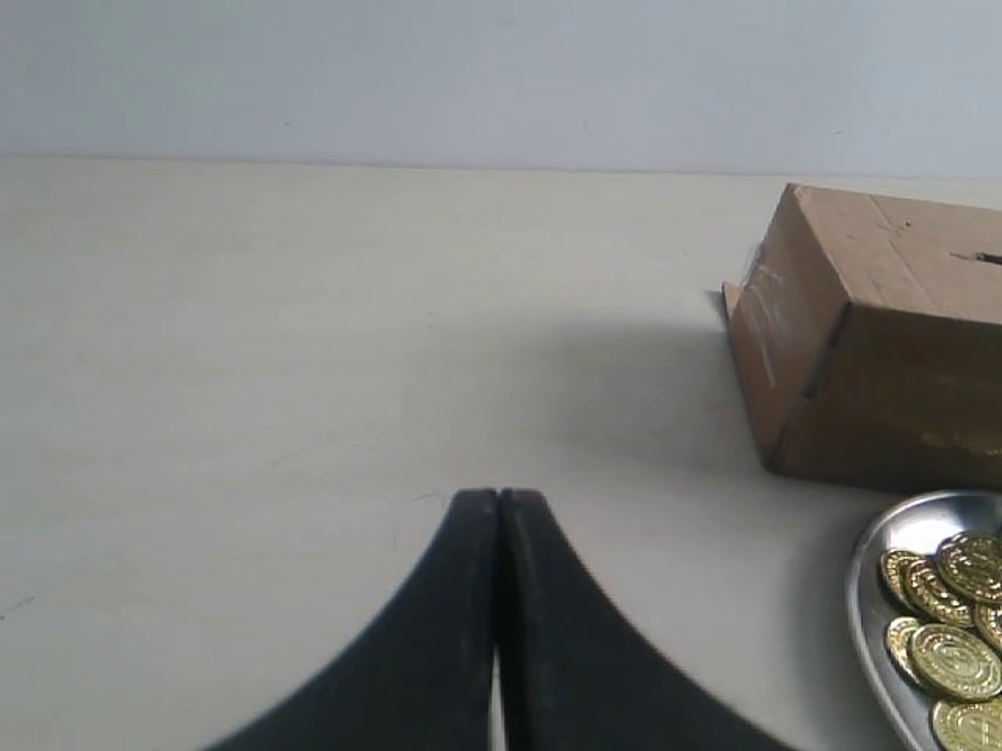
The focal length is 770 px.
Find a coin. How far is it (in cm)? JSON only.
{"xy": [951, 657], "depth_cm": 30.4}
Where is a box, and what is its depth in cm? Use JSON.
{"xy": [865, 327], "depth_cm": 33.6}
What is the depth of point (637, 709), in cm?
6.4
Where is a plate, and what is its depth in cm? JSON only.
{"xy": [919, 523], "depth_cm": 35.9}
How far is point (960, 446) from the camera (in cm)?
37.1
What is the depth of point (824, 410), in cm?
36.3
